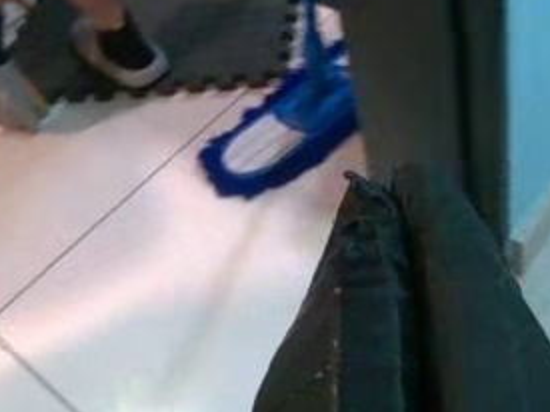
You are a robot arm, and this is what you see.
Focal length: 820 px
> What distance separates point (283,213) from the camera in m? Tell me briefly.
Around 1.111 metres.
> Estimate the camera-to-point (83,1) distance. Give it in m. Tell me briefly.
1.240 metres.
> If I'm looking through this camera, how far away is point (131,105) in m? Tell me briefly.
1.312 metres, roughly.
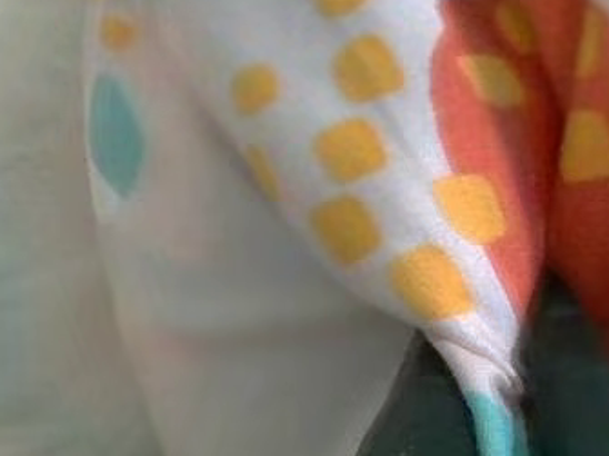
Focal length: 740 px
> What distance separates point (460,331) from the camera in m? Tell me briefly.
Around 0.080 metres.
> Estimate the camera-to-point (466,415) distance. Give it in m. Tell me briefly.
0.072 metres.
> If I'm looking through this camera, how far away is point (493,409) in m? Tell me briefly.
0.072 metres, roughly.
